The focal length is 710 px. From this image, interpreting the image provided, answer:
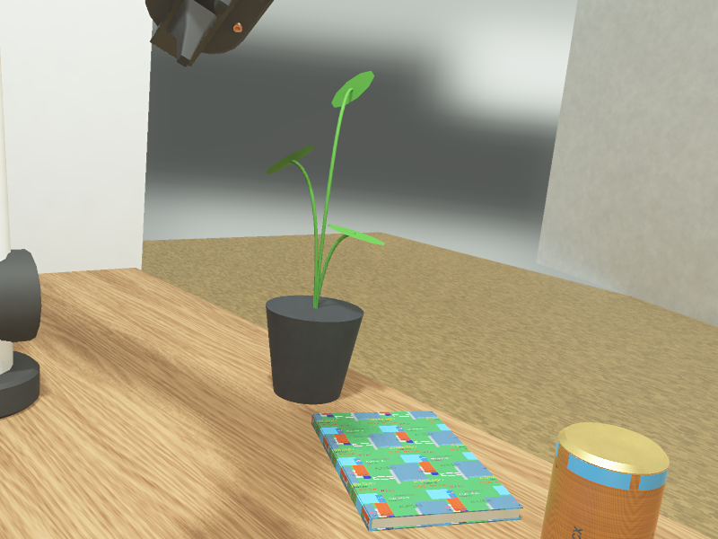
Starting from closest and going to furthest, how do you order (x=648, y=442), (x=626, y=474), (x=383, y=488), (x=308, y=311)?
(x=626, y=474) → (x=648, y=442) → (x=383, y=488) → (x=308, y=311)

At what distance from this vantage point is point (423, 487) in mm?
601

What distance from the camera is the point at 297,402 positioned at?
2.557 ft

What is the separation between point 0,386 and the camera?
65.9 cm

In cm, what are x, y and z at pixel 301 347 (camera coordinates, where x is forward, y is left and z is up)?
(75.5, 6.2, -8.3)

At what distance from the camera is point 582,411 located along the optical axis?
270.5 centimetres

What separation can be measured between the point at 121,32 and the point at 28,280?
27.41 inches

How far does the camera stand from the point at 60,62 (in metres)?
1.16

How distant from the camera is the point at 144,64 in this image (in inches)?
49.57

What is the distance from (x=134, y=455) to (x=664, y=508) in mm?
1845

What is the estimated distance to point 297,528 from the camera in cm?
54.1

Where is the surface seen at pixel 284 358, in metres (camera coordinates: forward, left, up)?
(0.769, 0.082, -0.097)

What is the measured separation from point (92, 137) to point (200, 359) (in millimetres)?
552

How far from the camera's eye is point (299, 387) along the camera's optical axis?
772 mm

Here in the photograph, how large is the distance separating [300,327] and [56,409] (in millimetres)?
255

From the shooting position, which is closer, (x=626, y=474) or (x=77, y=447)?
(x=626, y=474)

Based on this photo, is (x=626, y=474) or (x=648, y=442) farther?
(x=648, y=442)
